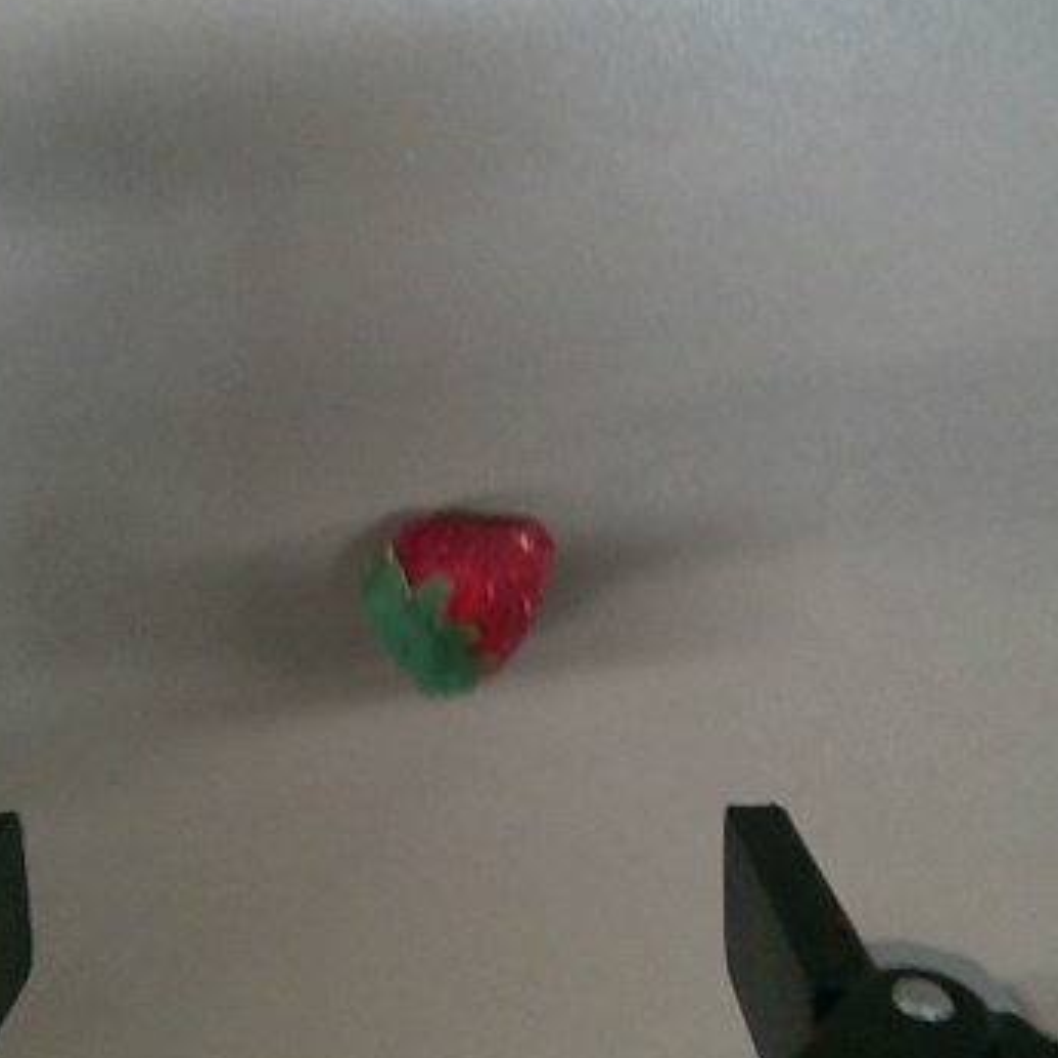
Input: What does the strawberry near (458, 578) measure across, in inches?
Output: About 1.4 in, judging by the image.
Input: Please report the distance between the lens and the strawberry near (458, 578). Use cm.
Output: Somewhere near 21.5 cm.
